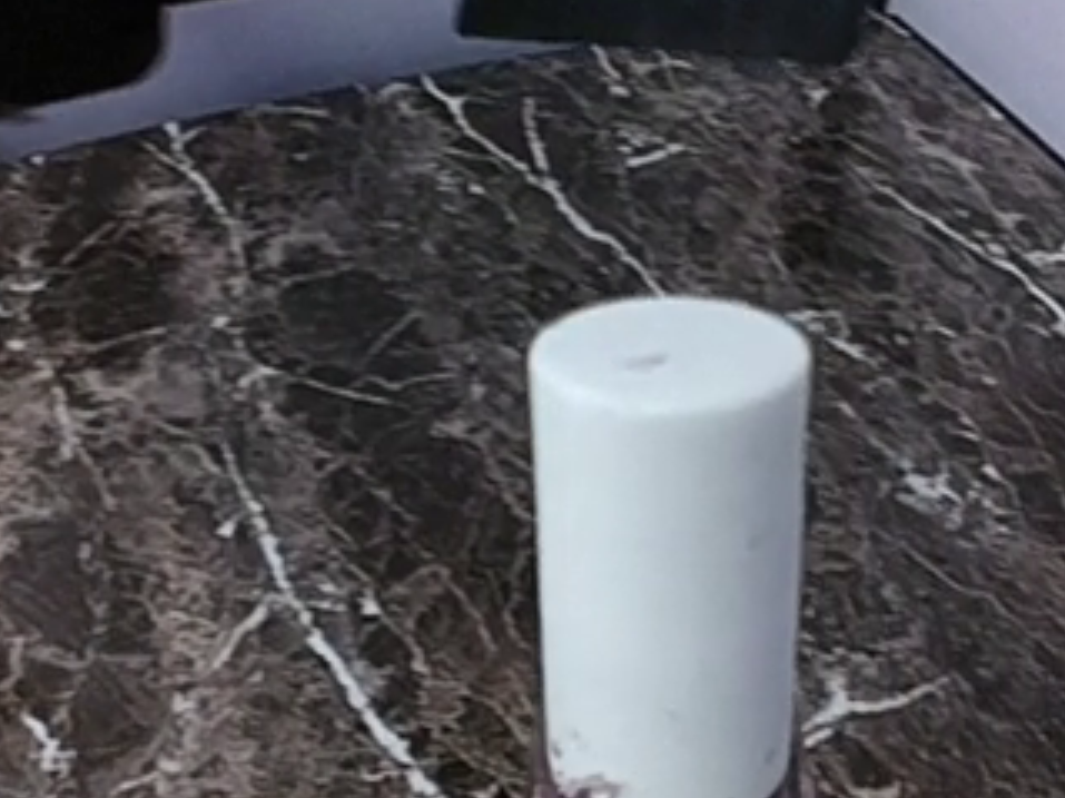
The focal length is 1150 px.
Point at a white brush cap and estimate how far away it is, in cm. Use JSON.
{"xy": [672, 402], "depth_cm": 6.0}
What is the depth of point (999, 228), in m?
0.645
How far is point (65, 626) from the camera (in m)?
0.394
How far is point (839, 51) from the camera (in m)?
0.123
